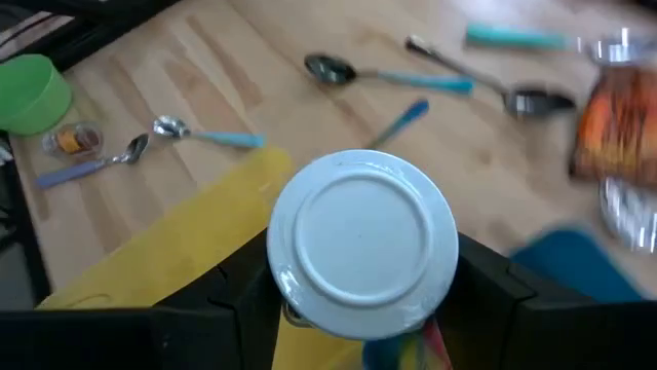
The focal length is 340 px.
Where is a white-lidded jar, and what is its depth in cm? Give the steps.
Location: (361, 244)
Endpoints: (267, 244), (458, 244)
Size in pixels = 458 − 267 = 191 px
Physical size ≈ 4.4 cm
Distance = focal length × physical size ÷ size in pixels = 340 × 4.4 ÷ 191 = 7.8 cm
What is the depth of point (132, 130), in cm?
44.5
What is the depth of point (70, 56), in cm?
51.4
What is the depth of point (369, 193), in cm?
8.0
